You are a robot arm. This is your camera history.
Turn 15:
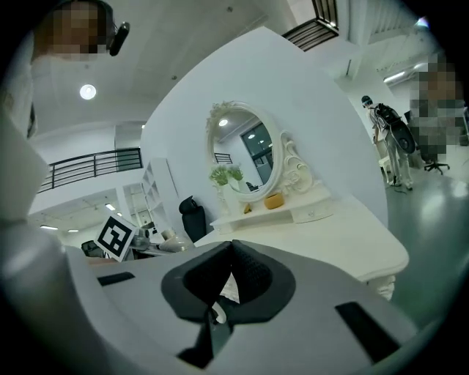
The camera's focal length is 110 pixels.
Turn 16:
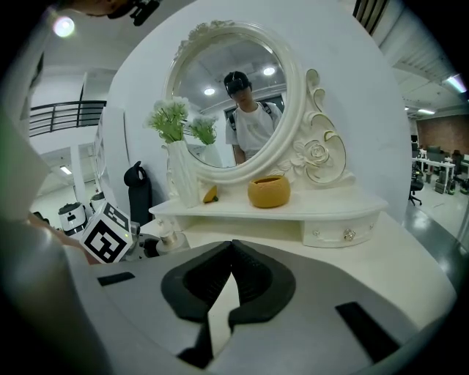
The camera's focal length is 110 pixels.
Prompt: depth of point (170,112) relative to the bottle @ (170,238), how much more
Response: 8.9 cm

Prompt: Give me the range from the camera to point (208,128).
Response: 43.7 cm

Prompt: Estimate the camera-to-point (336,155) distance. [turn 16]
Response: 21.0 cm

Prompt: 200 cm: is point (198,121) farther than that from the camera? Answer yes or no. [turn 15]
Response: no

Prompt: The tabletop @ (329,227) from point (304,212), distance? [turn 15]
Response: 11.8 cm

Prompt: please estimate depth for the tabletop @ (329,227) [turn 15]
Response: 29.1 cm

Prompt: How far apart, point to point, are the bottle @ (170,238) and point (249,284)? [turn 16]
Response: 16.9 cm

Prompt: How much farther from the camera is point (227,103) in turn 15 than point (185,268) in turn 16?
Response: 55.1 cm

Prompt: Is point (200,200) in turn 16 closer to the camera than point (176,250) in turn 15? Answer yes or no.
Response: no

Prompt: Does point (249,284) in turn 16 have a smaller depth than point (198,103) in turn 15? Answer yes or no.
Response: yes

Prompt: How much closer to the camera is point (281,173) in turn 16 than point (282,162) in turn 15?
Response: 23.2 cm

